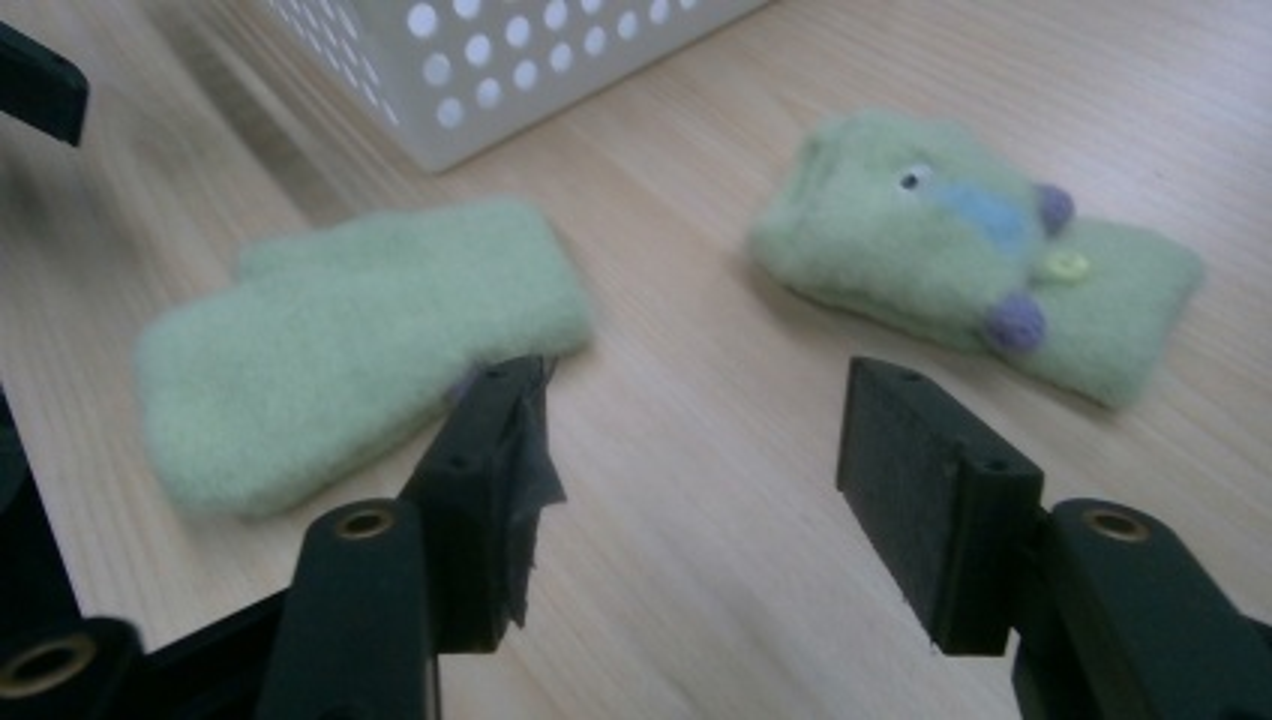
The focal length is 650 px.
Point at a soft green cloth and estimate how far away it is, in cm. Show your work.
Location: (298, 367)
Opposite edges: (148, 443), (547, 224)
Size in the image = √((547 − 148)² + (443 − 224)²) = 455 px
Real size ≈ 11.3 cm
Depth = focal length × real size / size in the image = 650 × 11.3 / 455 = 16.1 cm
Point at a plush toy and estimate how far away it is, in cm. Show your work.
Location: (907, 232)
Opposite edges: (797, 165), (1154, 357)
Size in the image = √((1154 − 797)² + (357 − 165)²) = 405 px
Real size ≈ 10.7 cm
Depth = focal length × real size / size in the image = 650 × 10.7 / 405 = 17.2 cm
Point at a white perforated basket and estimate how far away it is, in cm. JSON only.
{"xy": [457, 67], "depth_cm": 20.2}
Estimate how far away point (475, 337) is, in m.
0.166
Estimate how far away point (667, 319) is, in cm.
19.0
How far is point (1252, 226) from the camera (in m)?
0.201
